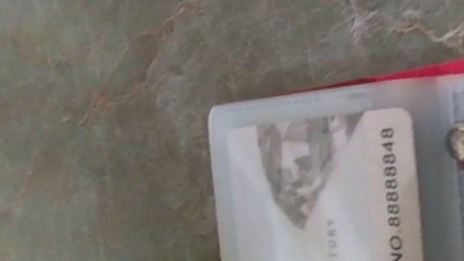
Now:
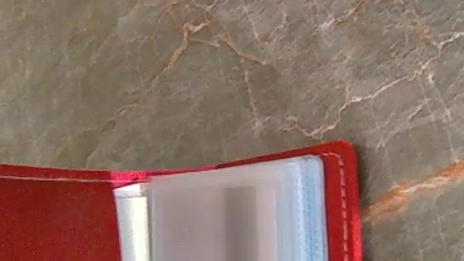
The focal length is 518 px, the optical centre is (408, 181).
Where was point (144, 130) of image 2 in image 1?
[208, 33]
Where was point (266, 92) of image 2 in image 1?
out of view
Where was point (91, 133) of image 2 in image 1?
[149, 37]
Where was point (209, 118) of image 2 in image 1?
[289, 15]
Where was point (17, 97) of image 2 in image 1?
out of view
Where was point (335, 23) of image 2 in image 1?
out of view
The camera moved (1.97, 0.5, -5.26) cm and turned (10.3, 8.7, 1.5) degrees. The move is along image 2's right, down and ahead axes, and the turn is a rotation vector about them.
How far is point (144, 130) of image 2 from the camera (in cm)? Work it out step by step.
Match in image 1: (208, 33)
Lens distortion: small
Without the rotation = (208, 33) rotated by (-10.3, -8.7, -1.5) degrees = (117, 129)
Disparity in x = 117 − 144 = -27 px
Pixels from centre = 117 − 408 = -291 px
Depth = (focal length × move right − pixels from centre × move ahead) ÷ disparity = (518 × 1.97 − (-291) × (-5.26)) ÷ (-27) = (1020.46 − 1530.66) ÷ (-27) = -510.2 ÷ (-27) = 18.9 cm
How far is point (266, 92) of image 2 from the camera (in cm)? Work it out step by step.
Match in image 1: out of view, so can't triangulate
Estimated depth ≈ 16.4 cm
